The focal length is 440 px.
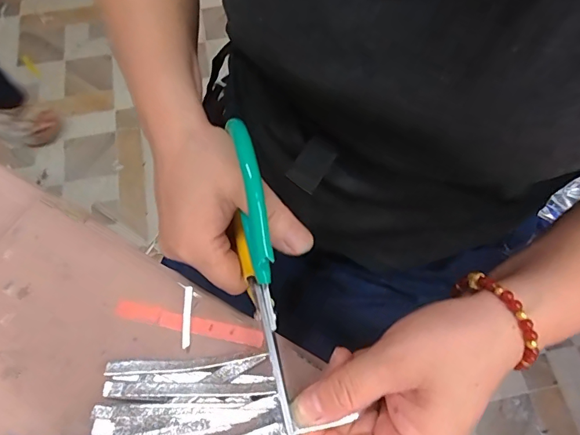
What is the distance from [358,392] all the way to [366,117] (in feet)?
0.532

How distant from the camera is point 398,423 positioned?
202mm

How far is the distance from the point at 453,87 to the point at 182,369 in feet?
0.748

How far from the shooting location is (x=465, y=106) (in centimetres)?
23.0

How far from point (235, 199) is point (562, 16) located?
0.181 metres

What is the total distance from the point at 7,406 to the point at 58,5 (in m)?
1.502

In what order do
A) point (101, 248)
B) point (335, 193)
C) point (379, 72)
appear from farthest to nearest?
1. point (335, 193)
2. point (101, 248)
3. point (379, 72)

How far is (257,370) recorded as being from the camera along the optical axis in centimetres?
27.7

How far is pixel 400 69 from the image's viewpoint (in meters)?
0.241

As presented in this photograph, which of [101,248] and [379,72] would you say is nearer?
[379,72]

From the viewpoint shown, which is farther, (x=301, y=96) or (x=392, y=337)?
(x=301, y=96)

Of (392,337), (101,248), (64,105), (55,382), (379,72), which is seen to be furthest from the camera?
(64,105)

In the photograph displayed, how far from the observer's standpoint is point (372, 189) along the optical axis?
0.339 metres

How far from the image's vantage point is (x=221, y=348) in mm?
279

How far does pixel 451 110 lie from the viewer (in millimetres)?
236

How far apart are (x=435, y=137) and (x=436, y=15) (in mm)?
66

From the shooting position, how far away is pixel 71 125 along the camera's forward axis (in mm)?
1215

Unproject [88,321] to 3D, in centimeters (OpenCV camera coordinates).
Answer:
(-13.3, 6.8, 28.8)

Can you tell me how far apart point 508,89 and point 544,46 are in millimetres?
23

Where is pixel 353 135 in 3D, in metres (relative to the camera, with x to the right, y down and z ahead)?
(0.044, -0.056, 0.298)

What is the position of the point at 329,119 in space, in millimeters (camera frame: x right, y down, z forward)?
(27, -67, 295)

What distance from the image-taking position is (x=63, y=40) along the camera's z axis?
1.357 metres

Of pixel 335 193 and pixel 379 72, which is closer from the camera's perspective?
pixel 379 72
